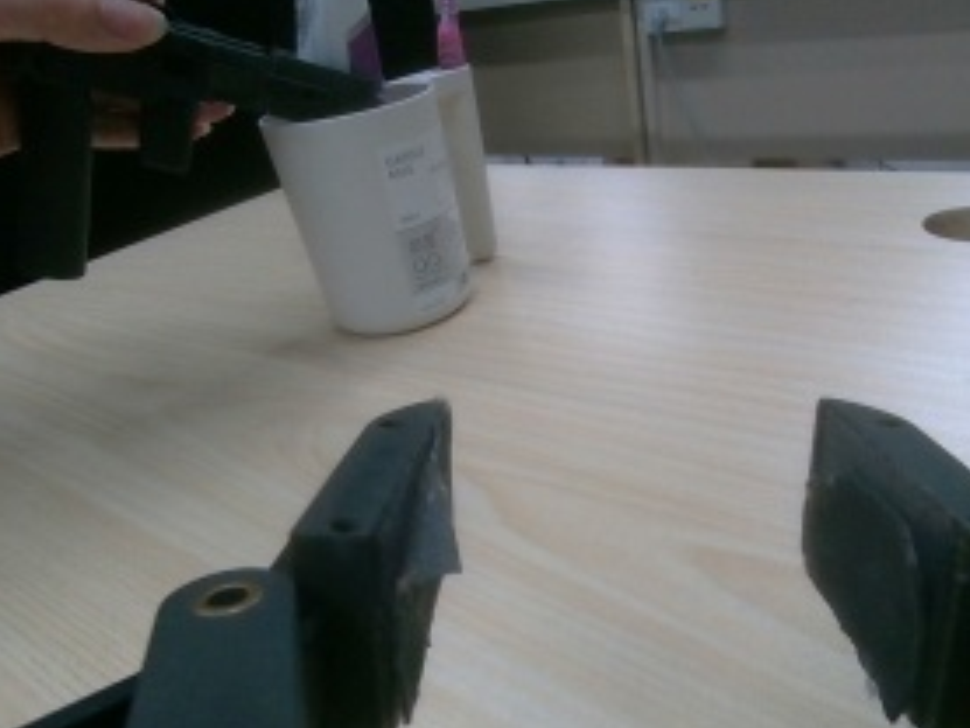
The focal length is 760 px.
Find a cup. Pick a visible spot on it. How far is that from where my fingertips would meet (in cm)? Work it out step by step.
Where the fingertips would meet: at (622, 450), depth ≈ 11.2 cm
Cup: at (358, 162), depth ≈ 30.5 cm
Ahead = object depth - fingertip depth = 30.5 - 11.2 = 19.3 cm
Right of the fingertips ≈ -9.0 cm
Down from the fingertips ≈ -10.4 cm
Total distance = √(ahead² + right² + down²) = √(19.3² + (-9.0)² + (-10.4)²) = 23.7 cm
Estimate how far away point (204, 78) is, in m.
0.27
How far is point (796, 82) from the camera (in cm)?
152.8
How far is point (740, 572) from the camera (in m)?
0.19
